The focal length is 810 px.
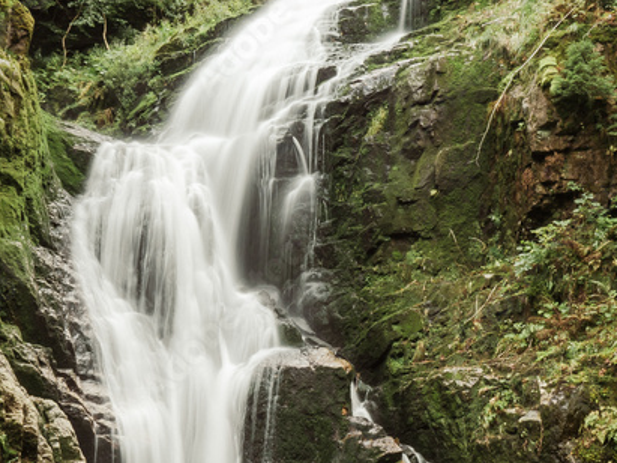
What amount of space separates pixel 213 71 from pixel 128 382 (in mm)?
8907

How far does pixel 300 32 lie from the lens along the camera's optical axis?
18457mm

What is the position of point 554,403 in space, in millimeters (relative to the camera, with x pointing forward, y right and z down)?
(9225, 2906, 2030)

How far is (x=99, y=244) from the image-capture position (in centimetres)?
1243

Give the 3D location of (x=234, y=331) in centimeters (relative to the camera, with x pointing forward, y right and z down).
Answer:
(1199, -107, 149)

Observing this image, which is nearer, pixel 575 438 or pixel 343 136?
pixel 575 438

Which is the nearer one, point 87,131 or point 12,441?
point 12,441

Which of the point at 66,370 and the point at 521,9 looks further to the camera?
the point at 521,9

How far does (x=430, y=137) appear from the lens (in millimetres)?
13057

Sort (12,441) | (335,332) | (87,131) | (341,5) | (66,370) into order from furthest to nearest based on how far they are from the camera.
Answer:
(341,5) > (87,131) > (335,332) > (66,370) > (12,441)

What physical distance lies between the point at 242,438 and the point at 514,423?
3.54m

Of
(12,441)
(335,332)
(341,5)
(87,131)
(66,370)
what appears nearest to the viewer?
(12,441)

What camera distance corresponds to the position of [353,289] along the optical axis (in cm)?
1246

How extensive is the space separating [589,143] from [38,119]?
7.97 metres

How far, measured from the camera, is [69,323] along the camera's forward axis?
34.6 ft

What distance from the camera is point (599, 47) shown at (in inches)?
454

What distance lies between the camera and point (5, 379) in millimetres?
8572

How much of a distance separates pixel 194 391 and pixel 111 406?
1218mm

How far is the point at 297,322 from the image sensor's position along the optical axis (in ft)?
41.1

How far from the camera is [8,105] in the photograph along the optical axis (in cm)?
1131

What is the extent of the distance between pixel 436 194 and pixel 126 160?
5254 mm

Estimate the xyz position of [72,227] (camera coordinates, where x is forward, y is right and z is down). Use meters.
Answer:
(12.34, -3.46, -0.02)

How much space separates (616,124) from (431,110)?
3106 millimetres
